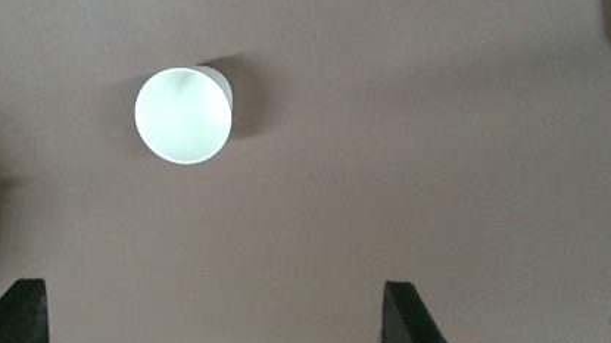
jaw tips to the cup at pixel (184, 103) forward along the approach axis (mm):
288
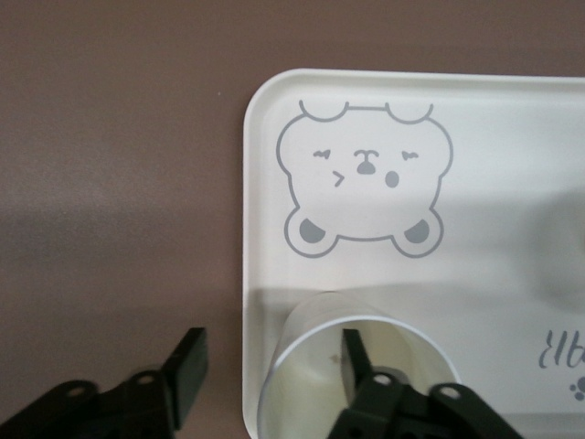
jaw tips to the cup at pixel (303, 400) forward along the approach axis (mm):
28
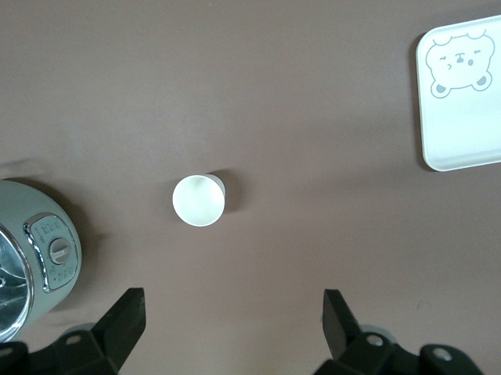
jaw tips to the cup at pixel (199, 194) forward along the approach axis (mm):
284
